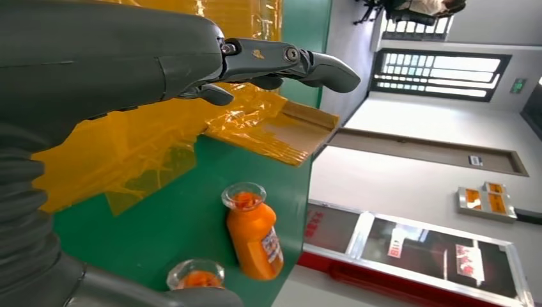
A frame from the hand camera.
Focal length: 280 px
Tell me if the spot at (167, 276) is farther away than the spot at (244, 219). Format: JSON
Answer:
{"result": false}
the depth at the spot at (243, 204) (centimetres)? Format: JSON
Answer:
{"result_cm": 52.1}
